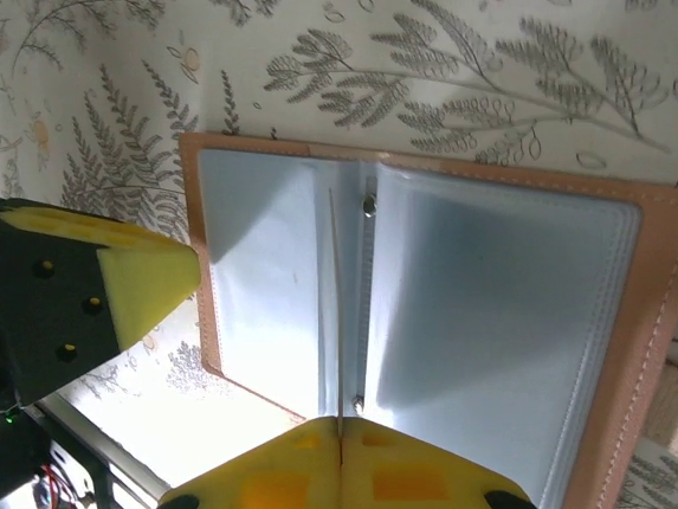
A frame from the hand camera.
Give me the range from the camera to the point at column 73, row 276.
14 cm or so.

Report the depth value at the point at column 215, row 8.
That's 15 cm.

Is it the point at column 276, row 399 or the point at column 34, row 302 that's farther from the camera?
Looks like the point at column 276, row 399.

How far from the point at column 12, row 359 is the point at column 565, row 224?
It comes to 16 cm.

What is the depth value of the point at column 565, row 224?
The depth is 11 cm.

